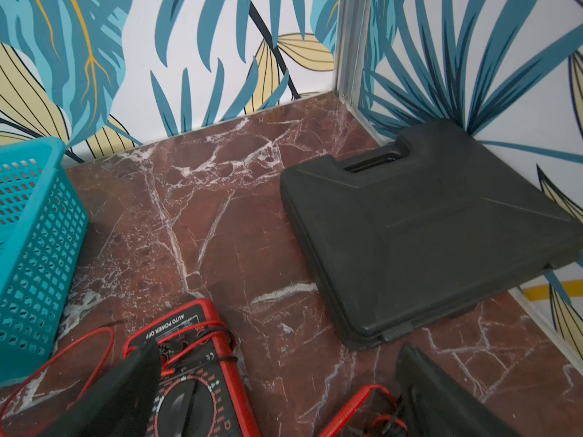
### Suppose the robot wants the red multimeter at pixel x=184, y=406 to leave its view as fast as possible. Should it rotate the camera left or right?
Right.

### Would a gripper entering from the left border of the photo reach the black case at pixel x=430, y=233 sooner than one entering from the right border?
No.

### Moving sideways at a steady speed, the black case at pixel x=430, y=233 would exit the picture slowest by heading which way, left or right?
Left.

